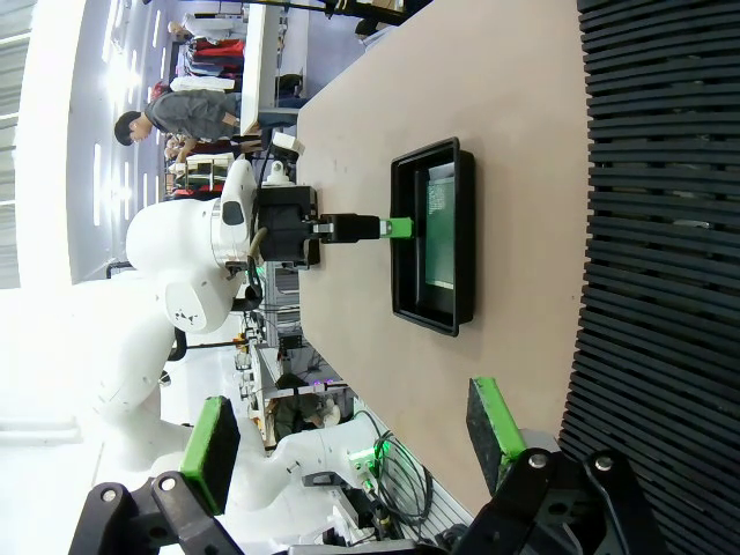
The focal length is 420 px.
Out of the point at column 346, row 164 and the tray at column 464, row 236, which is closer in?
the tray at column 464, row 236
hey which is further back, the point at column 143, row 95 or the point at column 65, row 258
the point at column 143, row 95
Judge whether the point at column 64, row 16 lies more than 1000 mm away from the camera.
yep
Find the depth of the point at column 519, row 513. (Unit: millimetres)
79 mm
Who is nearer to the camera, the point at column 583, row 163 or the point at column 468, row 294?
the point at column 583, row 163
Next, the distance between the tray at column 464, row 236 and the point at column 65, row 258. (Unit: millimetres)
4397 mm
